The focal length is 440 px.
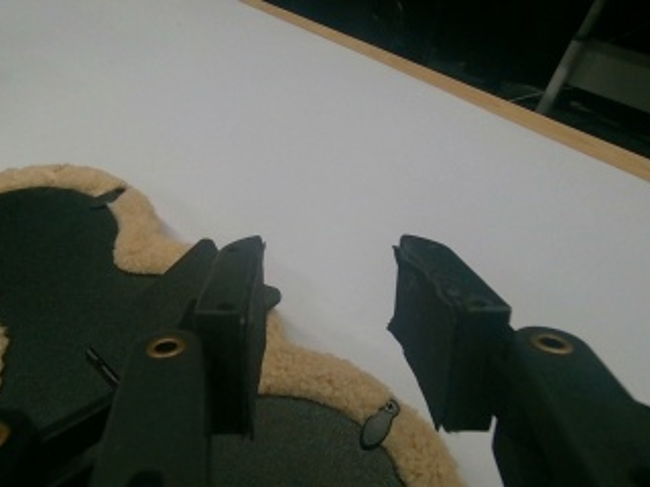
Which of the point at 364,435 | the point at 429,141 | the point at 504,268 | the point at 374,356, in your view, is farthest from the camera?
the point at 429,141

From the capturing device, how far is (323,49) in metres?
0.468

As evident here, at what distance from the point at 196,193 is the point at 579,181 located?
29.5 centimetres

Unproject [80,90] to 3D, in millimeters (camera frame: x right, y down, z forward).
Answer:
(-201, -126, 346)

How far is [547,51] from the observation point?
154.7 centimetres

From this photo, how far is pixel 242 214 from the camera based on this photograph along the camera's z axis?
27.4cm

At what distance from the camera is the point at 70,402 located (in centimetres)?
15.5

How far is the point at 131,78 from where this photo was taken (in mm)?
371

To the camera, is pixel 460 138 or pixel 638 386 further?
pixel 460 138

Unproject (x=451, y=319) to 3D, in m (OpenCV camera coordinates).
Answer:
(0.021, 0.013, 0.076)

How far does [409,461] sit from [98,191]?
198mm

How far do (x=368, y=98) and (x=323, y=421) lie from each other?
1.017 feet

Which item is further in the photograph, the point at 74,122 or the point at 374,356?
the point at 74,122

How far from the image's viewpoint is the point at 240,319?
0.236 ft

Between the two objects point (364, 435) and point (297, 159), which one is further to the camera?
point (297, 159)

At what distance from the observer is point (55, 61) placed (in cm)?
37.3

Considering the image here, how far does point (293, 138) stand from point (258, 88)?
8.3 cm

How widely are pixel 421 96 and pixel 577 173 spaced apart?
15.0 centimetres

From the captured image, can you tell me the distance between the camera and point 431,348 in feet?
0.274

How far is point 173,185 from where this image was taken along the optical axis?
283 mm

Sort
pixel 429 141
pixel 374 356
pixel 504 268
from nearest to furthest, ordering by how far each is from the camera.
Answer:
1. pixel 374 356
2. pixel 504 268
3. pixel 429 141

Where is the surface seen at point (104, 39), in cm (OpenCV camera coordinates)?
(-21.6, -20.0, 41.5)

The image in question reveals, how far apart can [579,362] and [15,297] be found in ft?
0.671
